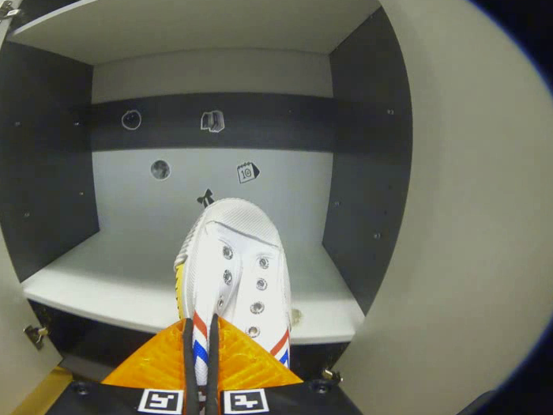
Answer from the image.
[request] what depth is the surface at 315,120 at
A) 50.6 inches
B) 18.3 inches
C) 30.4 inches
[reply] B) 18.3 inches
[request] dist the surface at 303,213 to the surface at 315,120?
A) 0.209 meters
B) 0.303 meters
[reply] A) 0.209 meters
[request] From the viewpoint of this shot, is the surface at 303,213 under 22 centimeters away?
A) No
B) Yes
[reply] A) No
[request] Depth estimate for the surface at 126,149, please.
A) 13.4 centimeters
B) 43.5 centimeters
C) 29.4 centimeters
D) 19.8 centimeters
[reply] B) 43.5 centimeters
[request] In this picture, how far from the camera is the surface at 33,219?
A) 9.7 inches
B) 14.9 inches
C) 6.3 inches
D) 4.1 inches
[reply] A) 9.7 inches
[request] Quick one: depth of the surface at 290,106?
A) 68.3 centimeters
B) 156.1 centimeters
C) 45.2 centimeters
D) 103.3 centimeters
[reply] C) 45.2 centimeters
